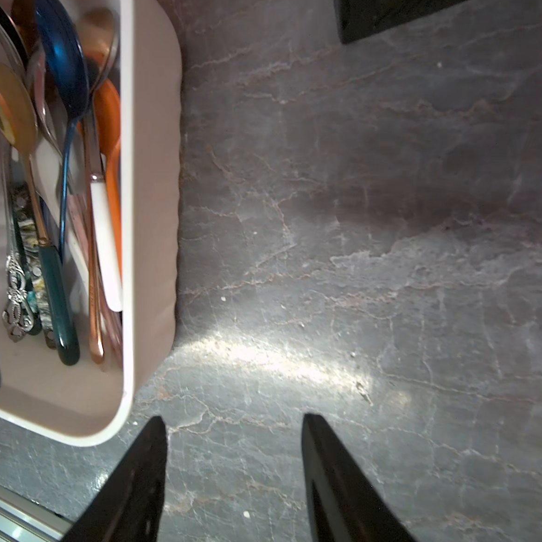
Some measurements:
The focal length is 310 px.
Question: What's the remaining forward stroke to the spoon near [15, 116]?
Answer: 14 centimetres.

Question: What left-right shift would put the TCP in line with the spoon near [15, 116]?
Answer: 13 centimetres to the left.

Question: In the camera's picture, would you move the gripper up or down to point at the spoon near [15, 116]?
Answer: Up.

